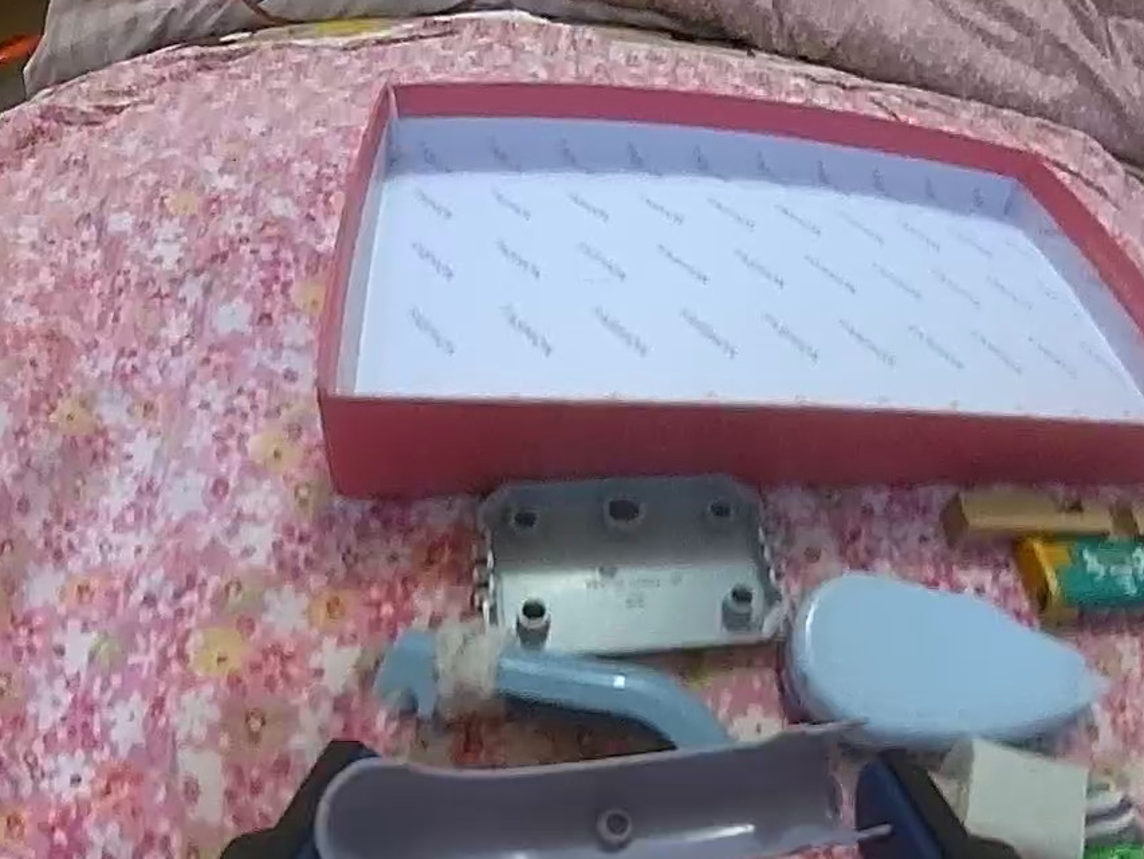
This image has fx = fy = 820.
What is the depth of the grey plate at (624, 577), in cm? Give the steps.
True span ≈ 6.5 cm
Edge pixels: (482, 571), (770, 563)
Span in pixels = √((770 − 482)² + (571 − 563)²) = 288 px
Depth = focal length × true span / span in pixels = 820 × 6.5 / 288 = 18.5 cm
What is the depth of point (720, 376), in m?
0.23
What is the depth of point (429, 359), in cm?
21.9
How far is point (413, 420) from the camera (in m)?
0.17
